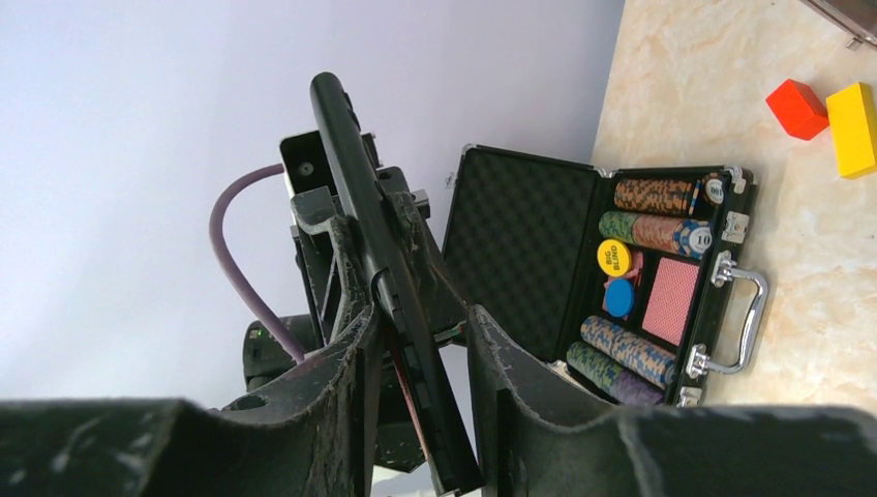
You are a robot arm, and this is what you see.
Operator: How long is the red block located at x=795, y=106 please in cm? Return JSON.
Robot: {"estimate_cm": 5.6}
